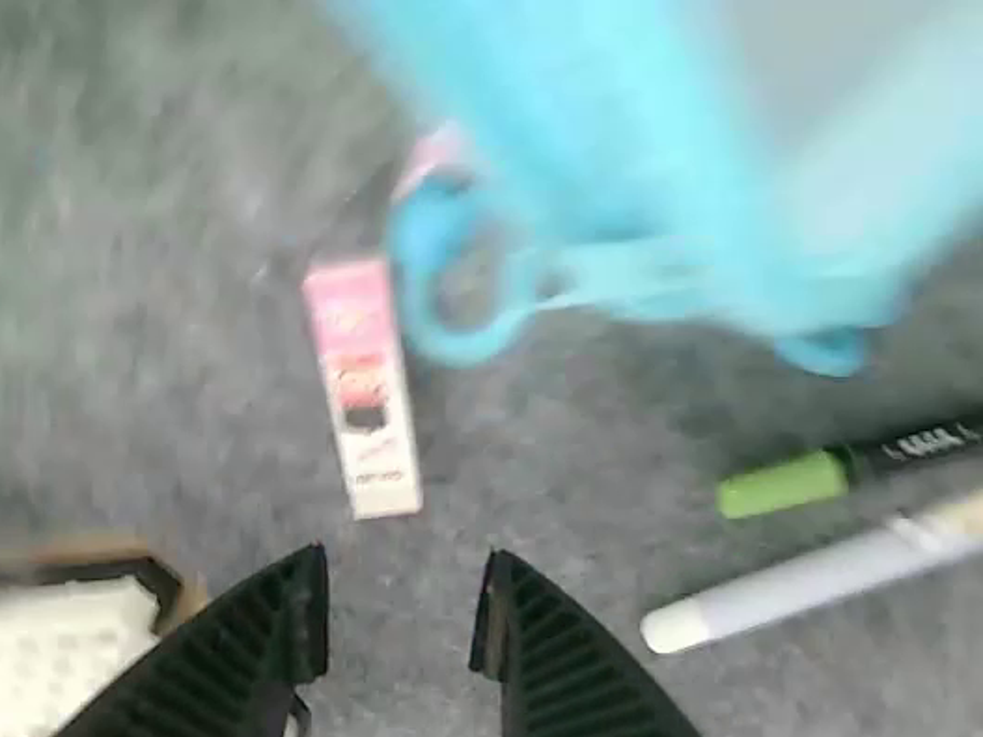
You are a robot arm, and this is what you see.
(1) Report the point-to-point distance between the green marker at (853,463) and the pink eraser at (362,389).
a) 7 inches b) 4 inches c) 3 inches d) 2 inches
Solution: b
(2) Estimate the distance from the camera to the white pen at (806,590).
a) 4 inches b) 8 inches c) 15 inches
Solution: b
